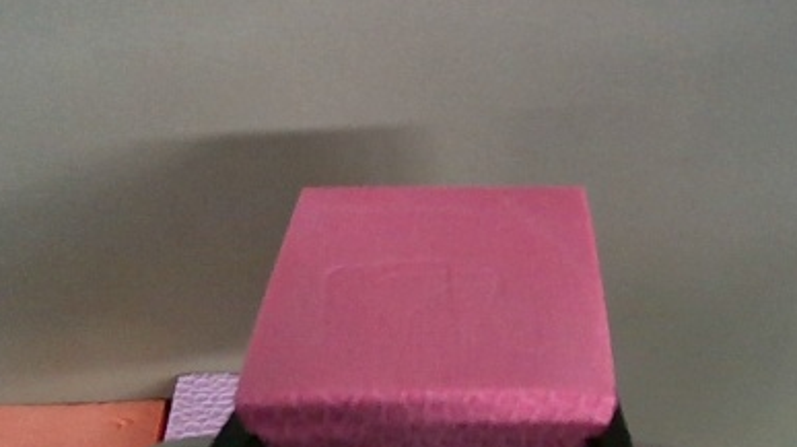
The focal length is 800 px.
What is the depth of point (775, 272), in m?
0.300
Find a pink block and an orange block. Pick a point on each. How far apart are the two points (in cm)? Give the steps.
Pink block: pixel (427, 388), depth ≈ 12.3 cm
Orange block: pixel (89, 443), depth ≈ 24.8 cm
Difference across the image ≈ 13.0 cm
Depth difference = 24.8 − 12.3 = 12.5 cm
Total distance = √(difference across the image² + depth difference²) = √(13.0² + 12.5²) = 18.0 cm
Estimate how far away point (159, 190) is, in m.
0.239
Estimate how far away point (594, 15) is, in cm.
24.8
